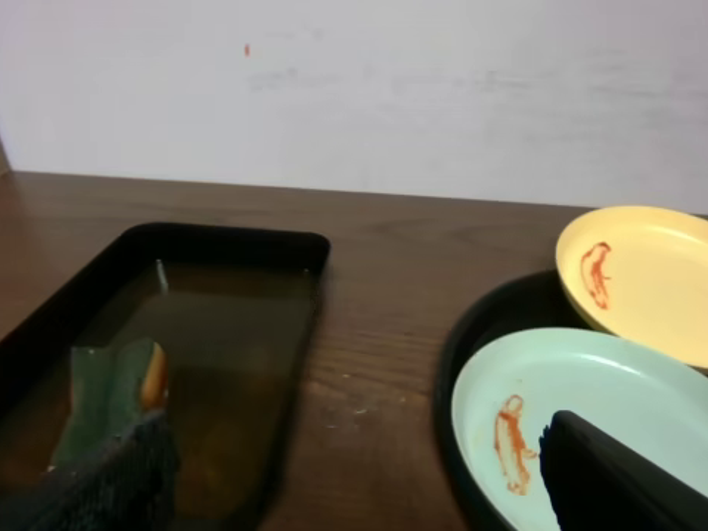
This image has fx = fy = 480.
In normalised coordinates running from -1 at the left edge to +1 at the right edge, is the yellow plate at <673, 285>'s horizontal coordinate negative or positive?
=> positive
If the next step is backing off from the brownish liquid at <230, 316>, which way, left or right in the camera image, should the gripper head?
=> right
